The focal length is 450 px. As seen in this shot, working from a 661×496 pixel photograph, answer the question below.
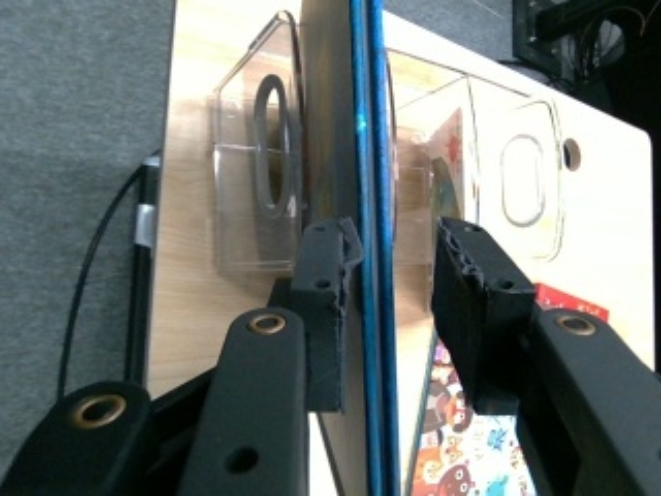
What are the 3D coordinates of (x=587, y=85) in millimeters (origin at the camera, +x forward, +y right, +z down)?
(1682, 992, -625)

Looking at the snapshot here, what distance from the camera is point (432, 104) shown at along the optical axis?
0.39 metres

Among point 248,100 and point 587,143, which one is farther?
point 587,143

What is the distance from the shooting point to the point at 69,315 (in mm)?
851

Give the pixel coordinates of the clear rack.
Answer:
(250,195)

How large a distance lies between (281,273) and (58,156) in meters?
0.69

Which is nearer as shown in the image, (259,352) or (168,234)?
(259,352)

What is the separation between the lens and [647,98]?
1.46 meters

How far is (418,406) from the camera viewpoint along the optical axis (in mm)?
460

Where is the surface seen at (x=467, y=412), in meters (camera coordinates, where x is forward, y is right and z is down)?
(0.482, 0.150, 0.179)

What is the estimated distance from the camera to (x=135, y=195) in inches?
36.15

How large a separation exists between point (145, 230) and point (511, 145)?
73.0cm

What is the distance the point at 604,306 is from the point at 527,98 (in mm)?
437

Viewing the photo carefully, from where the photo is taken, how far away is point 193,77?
1.172ft

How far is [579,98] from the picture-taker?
1.71 m

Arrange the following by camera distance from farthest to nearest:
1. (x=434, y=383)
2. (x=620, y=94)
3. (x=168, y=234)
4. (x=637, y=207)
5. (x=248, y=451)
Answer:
(x=620, y=94) → (x=637, y=207) → (x=434, y=383) → (x=168, y=234) → (x=248, y=451)

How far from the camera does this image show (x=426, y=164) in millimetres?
425

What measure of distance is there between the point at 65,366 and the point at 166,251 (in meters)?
0.66
